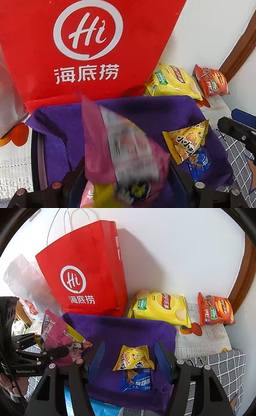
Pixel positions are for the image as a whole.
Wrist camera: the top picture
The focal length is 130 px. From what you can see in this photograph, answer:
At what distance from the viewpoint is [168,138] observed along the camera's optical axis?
23.3cm

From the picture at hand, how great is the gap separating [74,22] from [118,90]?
0.14m

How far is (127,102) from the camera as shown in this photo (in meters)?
0.24

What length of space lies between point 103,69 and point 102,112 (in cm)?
11.6

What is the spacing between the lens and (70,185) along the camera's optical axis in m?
0.07

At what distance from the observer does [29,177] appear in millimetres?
137

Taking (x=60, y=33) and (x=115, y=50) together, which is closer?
(x=60, y=33)

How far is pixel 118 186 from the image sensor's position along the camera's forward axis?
70 millimetres

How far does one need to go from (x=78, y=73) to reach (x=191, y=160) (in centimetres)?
23.7

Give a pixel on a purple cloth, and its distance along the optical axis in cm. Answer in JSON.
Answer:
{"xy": [147, 113], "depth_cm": 26.4}

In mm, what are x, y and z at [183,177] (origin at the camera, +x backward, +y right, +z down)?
(-76, 39, 50)

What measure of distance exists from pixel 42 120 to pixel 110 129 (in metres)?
0.15

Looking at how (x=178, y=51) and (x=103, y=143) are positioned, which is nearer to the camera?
(x=103, y=143)

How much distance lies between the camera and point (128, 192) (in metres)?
0.07

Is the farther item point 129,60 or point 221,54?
point 221,54

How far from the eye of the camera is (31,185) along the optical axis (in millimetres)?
130

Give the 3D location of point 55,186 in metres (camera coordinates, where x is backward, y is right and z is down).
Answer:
(-0.062, -0.047, 0.050)

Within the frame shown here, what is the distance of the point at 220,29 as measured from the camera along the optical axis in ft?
1.01

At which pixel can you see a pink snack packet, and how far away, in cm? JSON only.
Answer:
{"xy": [121, 147], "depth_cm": 8.0}
